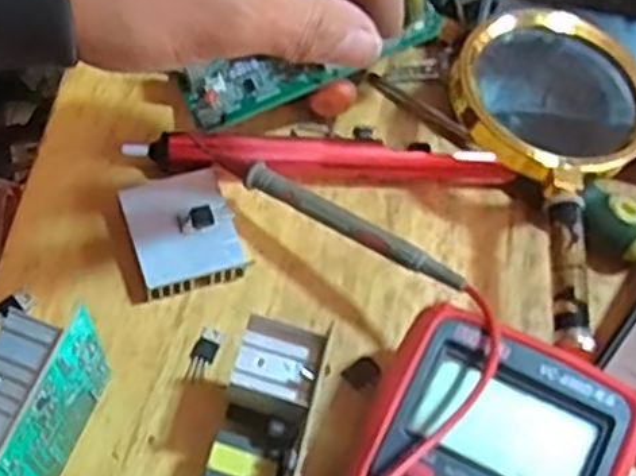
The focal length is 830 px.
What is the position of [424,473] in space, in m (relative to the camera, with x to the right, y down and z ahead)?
(0.038, 0.087, 0.313)

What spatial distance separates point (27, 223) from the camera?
15.33 inches

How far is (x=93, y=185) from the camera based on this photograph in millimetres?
406

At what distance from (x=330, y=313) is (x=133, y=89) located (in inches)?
6.27

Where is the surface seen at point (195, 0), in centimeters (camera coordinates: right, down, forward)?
(-3.6, -6.9, 24.6)

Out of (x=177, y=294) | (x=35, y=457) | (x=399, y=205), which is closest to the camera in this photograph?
(x=35, y=457)

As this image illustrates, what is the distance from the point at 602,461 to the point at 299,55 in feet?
0.601

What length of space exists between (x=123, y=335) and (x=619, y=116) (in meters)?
0.253

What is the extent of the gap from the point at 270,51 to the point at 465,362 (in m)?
0.142

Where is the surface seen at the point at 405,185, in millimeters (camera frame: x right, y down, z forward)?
(41, -25, 429)

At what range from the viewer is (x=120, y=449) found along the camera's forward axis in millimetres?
346

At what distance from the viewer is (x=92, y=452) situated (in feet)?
1.128

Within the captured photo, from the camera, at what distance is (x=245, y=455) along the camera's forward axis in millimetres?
320

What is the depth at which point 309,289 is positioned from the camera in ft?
1.302

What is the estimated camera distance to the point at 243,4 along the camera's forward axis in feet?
0.834

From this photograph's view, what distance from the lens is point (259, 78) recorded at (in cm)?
41.9

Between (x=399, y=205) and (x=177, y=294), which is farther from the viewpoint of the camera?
(x=399, y=205)

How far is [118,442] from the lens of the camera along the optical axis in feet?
1.139

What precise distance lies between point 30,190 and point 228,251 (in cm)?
10.6

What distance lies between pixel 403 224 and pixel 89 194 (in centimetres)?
15.3

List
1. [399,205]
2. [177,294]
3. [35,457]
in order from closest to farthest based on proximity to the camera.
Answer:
[35,457], [177,294], [399,205]

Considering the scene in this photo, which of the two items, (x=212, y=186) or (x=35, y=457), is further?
(x=212, y=186)
